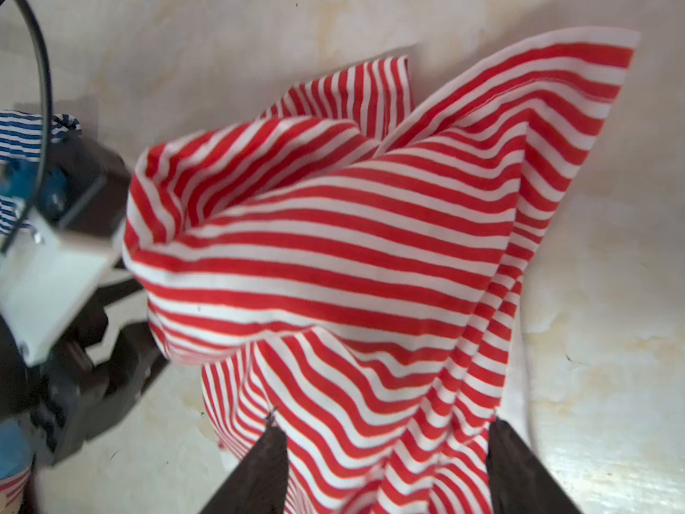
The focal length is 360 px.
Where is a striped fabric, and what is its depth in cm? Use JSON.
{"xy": [337, 230], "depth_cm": 12.3}
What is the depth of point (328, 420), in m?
0.132
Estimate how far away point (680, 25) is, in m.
0.139
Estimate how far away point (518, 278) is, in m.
0.161
